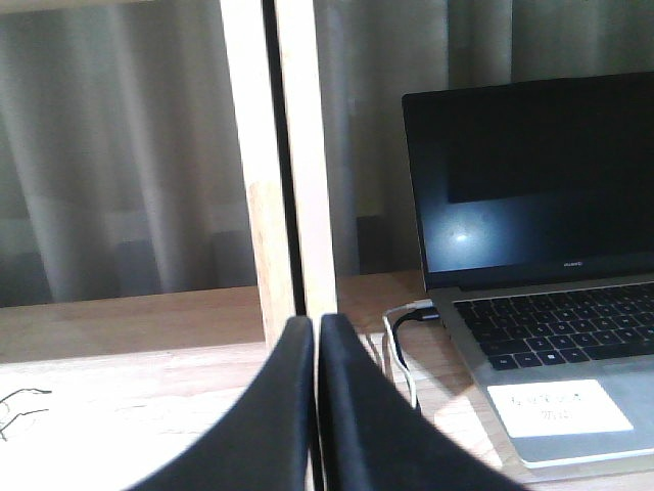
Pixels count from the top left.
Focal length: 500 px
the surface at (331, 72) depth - 599 mm
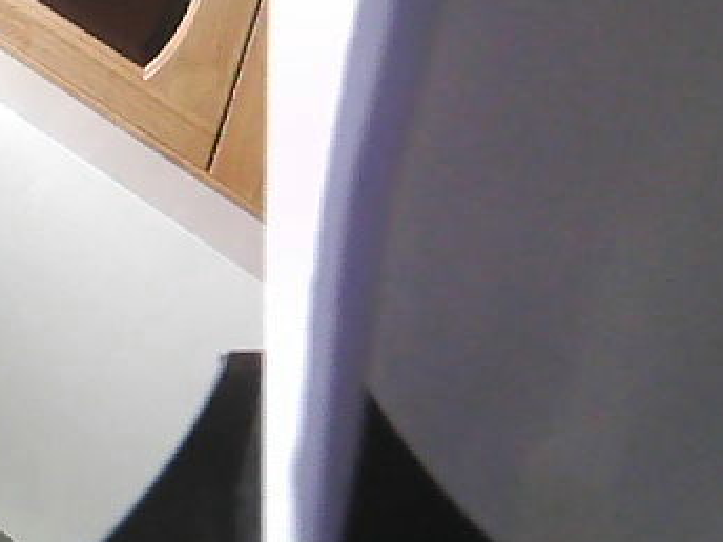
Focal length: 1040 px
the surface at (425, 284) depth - 375 mm
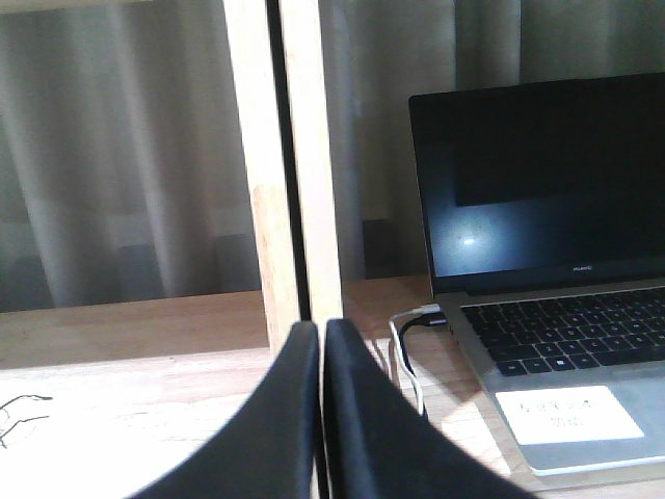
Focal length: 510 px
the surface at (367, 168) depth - 653 mm
